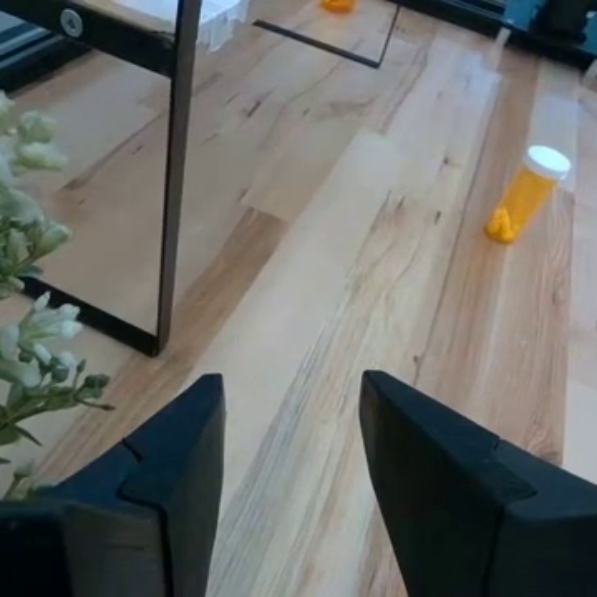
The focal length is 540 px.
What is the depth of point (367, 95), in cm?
47.6
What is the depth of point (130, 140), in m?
0.37
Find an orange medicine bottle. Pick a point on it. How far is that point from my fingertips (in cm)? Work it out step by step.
Where the fingertips would meet: at (292, 397), depth ≈ 11.0 cm
Orange medicine bottle: at (544, 171), depth ≈ 32.0 cm
Ahead = object depth − fingertip depth = 32.0 − 11.0 = 21.0 cm
Right of the fingertips ≈ 17.1 cm
Down from the fingertips ≈ -9.8 cm
Total distance = √(ahead² + right² + down²) = √(21.0² + 17.1² + (-9.8)²) = 28.8 cm
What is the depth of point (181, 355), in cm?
25.9
